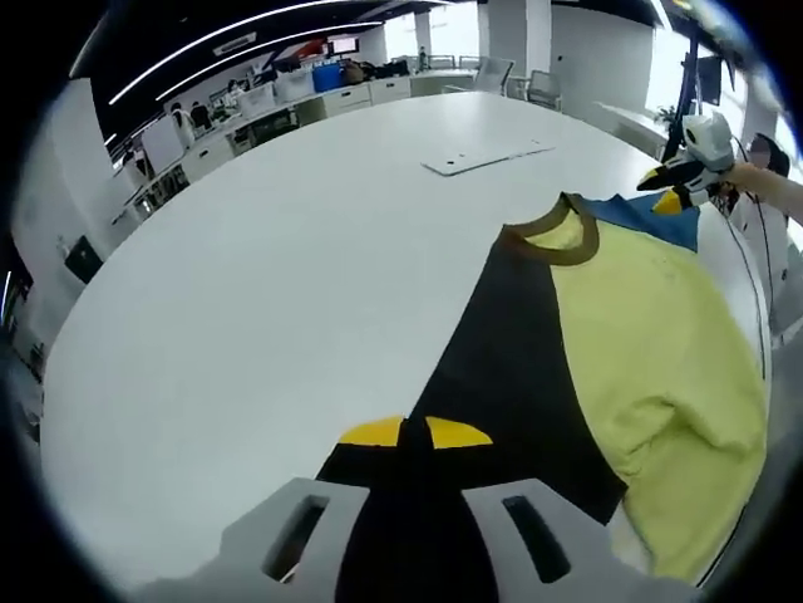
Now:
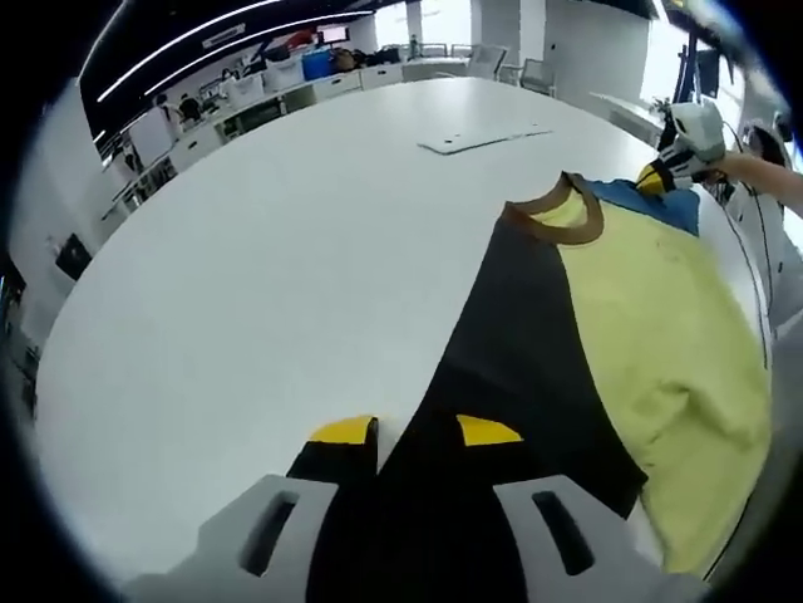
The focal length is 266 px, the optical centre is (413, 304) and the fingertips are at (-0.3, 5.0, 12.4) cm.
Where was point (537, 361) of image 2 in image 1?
[522, 374]
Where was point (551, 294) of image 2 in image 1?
[541, 313]
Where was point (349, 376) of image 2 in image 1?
[348, 386]
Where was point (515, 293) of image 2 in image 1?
[505, 312]
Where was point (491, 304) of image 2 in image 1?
[482, 323]
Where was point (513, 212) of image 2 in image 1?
[509, 235]
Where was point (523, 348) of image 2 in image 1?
[510, 363]
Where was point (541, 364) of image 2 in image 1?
[526, 378]
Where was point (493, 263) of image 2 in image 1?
[487, 284]
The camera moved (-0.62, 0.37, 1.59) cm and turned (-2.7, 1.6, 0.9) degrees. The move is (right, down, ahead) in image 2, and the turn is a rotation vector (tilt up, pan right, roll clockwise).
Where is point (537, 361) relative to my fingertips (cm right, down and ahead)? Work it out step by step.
In image 1: (522, 374)
Lens distortion: too large to triangulate
Estimated depth ≈ 13.1 cm
Right of the camera ≈ 6.8 cm
Down from the camera ≈ 3.1 cm
Offset = (right, down, depth) - fingertips = (6.8, 3.1, 13.1) - (-0.3, 5.0, 12.4) = (7.1, -1.9, 0.7) cm
Between the fingers? no
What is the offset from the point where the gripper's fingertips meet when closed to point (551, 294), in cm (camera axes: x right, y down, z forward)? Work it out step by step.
In image 1: (541, 313)
Lens distortion: too large to triangulate
Estimated depth ≈ 15.7 cm
Right of the camera ≈ 9.0 cm
Down from the camera ≈ -0.6 cm
Offset = (right, down, depth) - fingertips = (9.0, -0.6, 15.7) - (-0.3, 5.0, 12.4) = (9.3, -5.6, 3.3) cm
Between the fingers? no
